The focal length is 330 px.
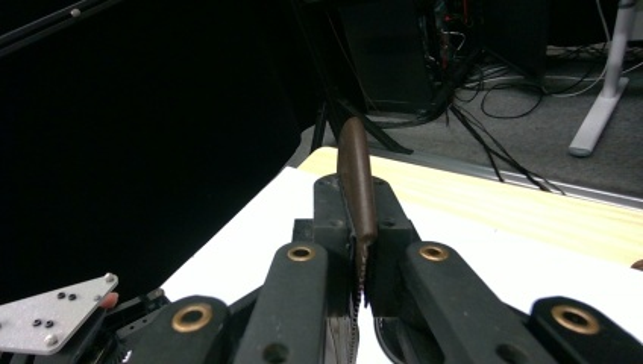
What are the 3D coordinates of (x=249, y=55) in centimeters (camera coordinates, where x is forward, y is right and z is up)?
(136.9, -29.7, 52.4)

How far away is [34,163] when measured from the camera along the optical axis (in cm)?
91.5

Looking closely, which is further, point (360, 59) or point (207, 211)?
point (360, 59)

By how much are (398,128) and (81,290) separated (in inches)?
65.93

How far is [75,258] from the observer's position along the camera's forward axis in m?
1.039

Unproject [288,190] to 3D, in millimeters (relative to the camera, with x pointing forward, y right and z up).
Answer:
(609, -59, -17)

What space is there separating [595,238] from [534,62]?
1.445 meters

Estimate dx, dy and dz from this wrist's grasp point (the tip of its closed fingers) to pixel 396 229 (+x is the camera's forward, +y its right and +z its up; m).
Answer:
(-0.037, 0.009, -0.005)

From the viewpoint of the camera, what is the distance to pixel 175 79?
45.53 inches

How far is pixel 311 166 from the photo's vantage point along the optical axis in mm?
676

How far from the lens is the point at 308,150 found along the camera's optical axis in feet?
5.734

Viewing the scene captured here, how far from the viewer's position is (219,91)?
1299 millimetres

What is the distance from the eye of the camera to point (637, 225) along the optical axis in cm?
36.2

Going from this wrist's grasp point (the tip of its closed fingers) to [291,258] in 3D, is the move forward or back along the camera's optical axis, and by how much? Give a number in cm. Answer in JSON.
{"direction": "back", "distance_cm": 4.4}

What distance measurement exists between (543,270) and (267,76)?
134.0cm

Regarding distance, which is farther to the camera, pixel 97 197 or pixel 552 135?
pixel 552 135

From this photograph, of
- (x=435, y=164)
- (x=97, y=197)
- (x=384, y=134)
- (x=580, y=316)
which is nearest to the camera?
(x=580, y=316)

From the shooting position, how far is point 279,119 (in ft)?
5.165

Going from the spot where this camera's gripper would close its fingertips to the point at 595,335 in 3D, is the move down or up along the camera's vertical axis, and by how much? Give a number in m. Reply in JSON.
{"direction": "down", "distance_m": 0.018}

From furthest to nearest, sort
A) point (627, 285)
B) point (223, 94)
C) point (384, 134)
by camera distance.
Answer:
1. point (384, 134)
2. point (223, 94)
3. point (627, 285)

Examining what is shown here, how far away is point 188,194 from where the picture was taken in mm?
1290

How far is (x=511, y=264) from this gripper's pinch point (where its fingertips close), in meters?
0.329

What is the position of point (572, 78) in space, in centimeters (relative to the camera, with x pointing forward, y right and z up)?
(154.8, 119.1, 48.8)

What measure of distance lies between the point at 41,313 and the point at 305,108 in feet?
5.083

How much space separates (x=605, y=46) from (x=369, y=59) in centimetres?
109.9

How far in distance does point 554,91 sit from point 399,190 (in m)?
1.436

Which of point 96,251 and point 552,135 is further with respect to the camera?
point 552,135
